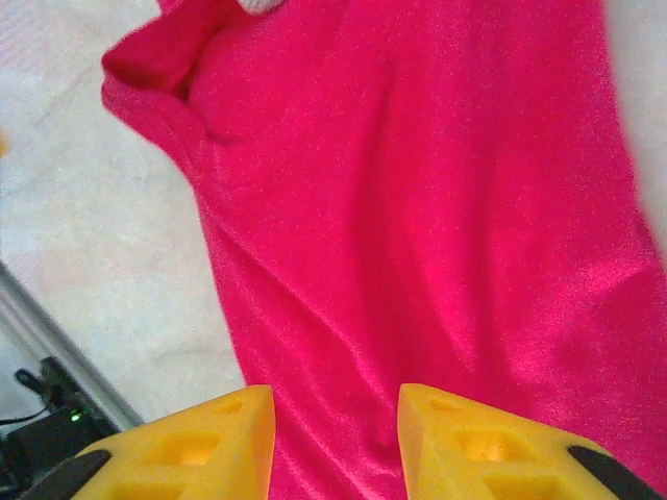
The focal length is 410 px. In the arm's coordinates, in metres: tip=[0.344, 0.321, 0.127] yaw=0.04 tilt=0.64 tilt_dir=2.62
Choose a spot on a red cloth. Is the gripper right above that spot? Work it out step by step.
Red cloth: pixel (406, 167)
Going straight down, the gripper lands at: (456, 307)
Error right in the image ≈ -0.022 m
Error up in the image ≈ 0.060 m
Image right, in the arm's axes = (cos(yaw), sin(yaw)) = (cos(0.04), sin(0.04)) = (0.999, 0.040)
Image up, in the arm's axes = (-sin(yaw), cos(yaw)) = (-0.040, 0.999)
Move = error right × image right + error up × image up = -0.022 × (0.999, 0.040) + 0.060 × (-0.040, 0.999) = (-0.024, 0.059) m
Target = tip + move = (0.344, 0.321) + (-0.024, 0.059) = (0.320, 0.380) m
Length of the move = √((-0.024)² + 0.059²) = 0.064 m
Lined up (within 0.02 m)? 0.064 ≥ 0.02, so no
